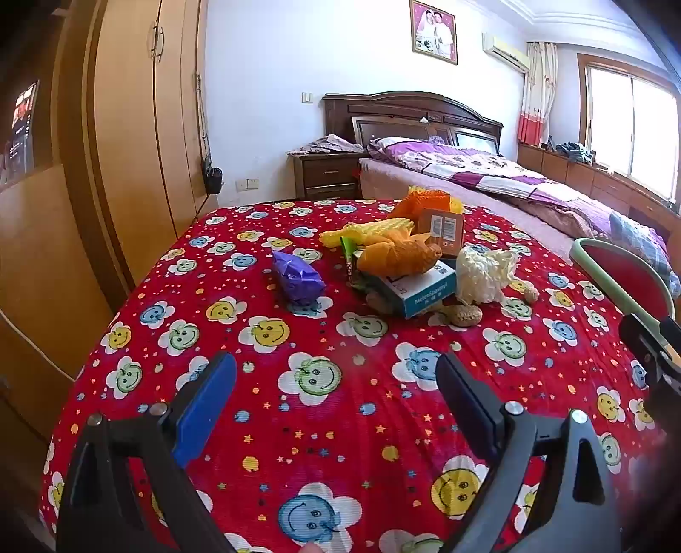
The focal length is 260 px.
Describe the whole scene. A bedroom is seen from just behind a pair of dark gripper arms, over a red cloth printed with smiling flowers. A small pile of boxes and crumpled, colorful items sits on the cloth. Behind it are a bed with a dark wooden headboard, a nightstand, a tall wooden wardrobe and a bright window.
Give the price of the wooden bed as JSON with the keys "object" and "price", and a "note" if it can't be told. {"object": "wooden bed", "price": null, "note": "The price can't be told from the photo."}
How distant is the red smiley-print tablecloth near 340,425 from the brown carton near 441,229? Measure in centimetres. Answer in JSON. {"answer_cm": 19.7}
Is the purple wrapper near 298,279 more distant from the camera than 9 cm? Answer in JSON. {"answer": true}
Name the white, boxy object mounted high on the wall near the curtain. It is a wall-mounted air conditioner.
